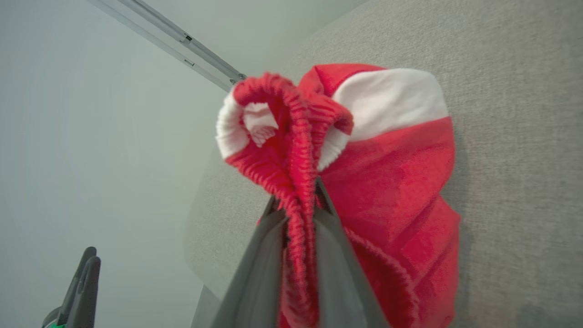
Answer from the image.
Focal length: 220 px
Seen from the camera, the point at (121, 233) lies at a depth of 698 mm.
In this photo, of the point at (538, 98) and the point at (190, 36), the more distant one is the point at (190, 36).
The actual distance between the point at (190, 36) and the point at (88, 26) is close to 335 mm.
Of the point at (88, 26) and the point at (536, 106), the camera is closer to the point at (536, 106).
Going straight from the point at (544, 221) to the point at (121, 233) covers 909 mm.
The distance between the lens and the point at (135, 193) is 732 mm.
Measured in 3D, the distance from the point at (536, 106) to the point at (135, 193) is 906 mm.
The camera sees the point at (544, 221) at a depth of 118 mm.
